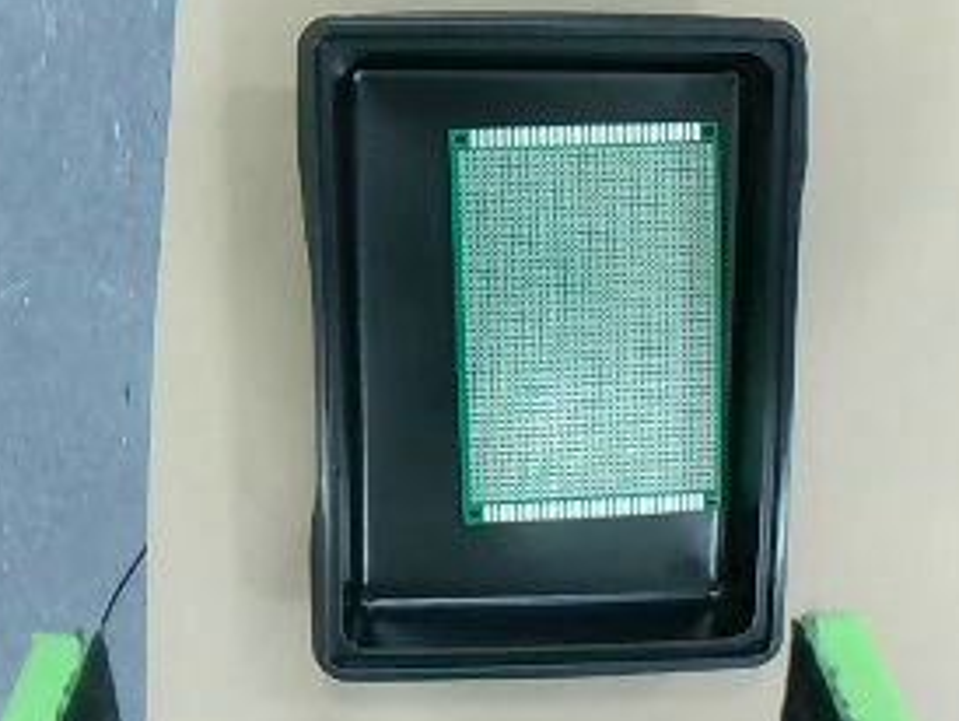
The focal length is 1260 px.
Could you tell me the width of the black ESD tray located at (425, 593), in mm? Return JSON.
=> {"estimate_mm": 132}
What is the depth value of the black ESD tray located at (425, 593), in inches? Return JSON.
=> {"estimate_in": 15.0}
